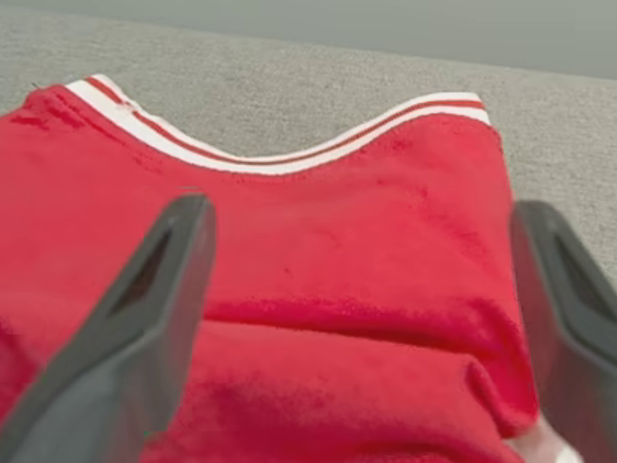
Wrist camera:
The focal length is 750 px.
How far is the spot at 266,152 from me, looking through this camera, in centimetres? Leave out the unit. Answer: 28.5
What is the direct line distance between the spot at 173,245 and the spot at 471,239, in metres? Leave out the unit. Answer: 0.113
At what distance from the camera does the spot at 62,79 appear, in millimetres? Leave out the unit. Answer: 317
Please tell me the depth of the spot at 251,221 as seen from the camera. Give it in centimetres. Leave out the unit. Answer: 20.8
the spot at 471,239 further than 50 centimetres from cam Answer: No
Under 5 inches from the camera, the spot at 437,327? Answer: No
